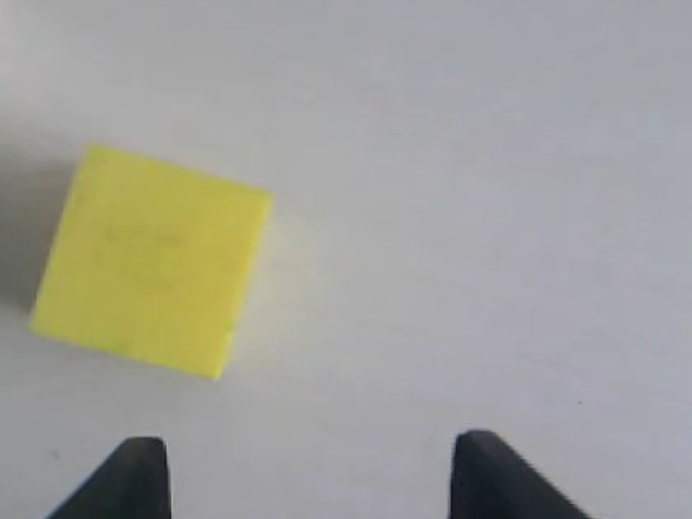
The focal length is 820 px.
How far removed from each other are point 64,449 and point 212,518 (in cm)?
6.1

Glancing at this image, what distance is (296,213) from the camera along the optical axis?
12.28 inches

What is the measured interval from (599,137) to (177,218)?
0.556 ft

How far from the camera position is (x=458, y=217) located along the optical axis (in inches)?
12.47

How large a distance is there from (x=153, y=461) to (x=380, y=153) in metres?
0.224

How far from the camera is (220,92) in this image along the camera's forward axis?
1.023ft

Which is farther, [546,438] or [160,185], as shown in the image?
[546,438]

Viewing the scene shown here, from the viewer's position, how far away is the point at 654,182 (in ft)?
1.061

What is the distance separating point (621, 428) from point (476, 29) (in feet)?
0.530

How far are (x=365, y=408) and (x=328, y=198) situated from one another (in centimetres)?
8.1

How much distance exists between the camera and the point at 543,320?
0.317 m

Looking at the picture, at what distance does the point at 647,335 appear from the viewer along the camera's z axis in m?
0.320

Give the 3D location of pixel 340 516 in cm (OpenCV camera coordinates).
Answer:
(-0.2, 9.6, 30.7)

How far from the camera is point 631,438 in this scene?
318 millimetres

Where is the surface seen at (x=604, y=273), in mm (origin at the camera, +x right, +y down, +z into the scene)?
(98, 5, 320)

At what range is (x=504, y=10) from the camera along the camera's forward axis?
1.057 ft

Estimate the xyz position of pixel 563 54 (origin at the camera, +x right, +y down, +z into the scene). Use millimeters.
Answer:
(83, -79, 323)

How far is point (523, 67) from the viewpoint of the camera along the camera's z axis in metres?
0.322

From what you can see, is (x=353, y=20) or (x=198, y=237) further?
(x=353, y=20)

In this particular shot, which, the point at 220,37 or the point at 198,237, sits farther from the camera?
the point at 220,37
